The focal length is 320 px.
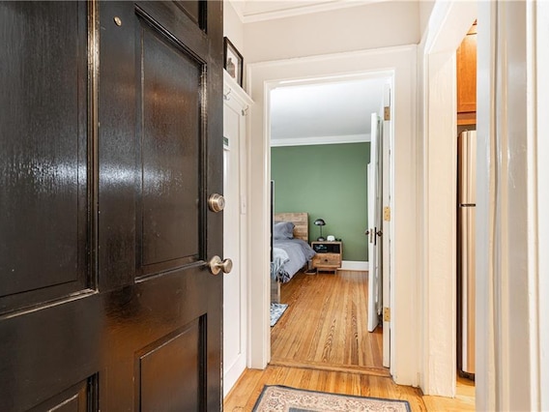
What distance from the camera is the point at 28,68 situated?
20.1 inches

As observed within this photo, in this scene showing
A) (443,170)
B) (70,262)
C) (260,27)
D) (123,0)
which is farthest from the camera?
(260,27)

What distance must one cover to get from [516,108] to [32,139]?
92 cm

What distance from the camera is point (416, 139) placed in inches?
81.6

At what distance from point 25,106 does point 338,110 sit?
4.44 metres

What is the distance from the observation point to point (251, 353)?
2304mm

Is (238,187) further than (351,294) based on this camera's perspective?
No

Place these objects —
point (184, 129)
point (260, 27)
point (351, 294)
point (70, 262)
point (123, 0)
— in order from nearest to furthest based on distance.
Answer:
point (70, 262) → point (123, 0) → point (184, 129) → point (260, 27) → point (351, 294)

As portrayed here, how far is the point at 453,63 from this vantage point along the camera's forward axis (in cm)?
190

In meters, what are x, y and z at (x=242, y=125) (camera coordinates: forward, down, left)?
(2.23, -0.56, 0.23)

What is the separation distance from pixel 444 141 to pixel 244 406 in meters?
1.95

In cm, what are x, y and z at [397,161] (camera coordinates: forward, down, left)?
(211, -29, -81)

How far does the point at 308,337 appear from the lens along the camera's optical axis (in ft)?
9.54

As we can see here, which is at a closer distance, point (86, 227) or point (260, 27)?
point (86, 227)

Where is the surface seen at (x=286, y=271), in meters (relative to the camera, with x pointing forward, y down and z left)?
(4.37, 0.89, -0.16)

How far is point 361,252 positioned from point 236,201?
445cm

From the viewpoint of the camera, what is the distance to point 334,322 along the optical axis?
10.9ft

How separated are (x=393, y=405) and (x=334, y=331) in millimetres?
1207

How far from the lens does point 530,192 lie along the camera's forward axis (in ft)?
2.09

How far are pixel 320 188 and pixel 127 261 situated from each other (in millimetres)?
5748

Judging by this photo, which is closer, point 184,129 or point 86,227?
point 86,227

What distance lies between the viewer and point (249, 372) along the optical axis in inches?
88.3

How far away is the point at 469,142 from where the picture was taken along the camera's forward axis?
6.99 feet
